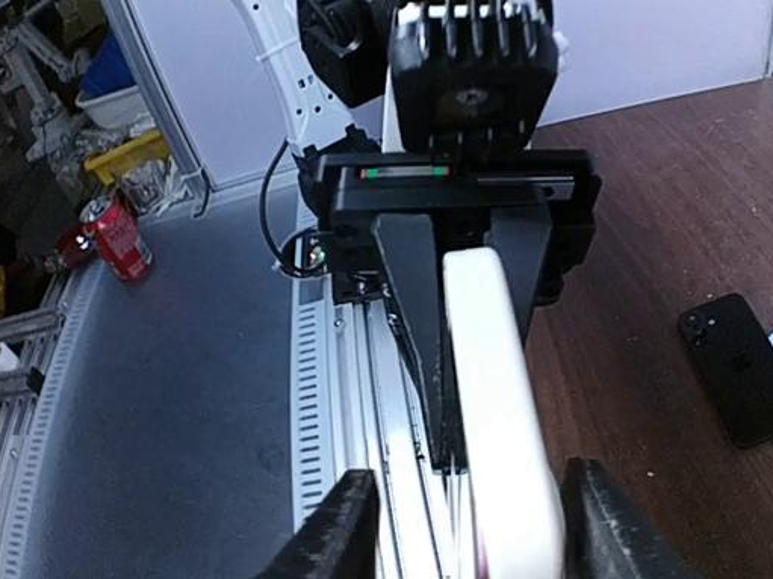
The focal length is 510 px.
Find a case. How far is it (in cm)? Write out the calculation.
Pixel: (490, 428)
Edge pixels: (462, 422), (536, 411)
Size in pixels = sqrt((536 - 462)^2 + (422 - 411)^2) = 75 px
Physical size: about 1.2 cm
Distance from the camera = focal length * physical size / size in pixels = 510 * 1.2 / 75 = 8.2 cm
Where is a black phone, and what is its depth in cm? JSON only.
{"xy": [741, 369], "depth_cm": 38.4}
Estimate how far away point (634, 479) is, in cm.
34.4
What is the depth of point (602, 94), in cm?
78.3
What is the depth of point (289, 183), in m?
0.722
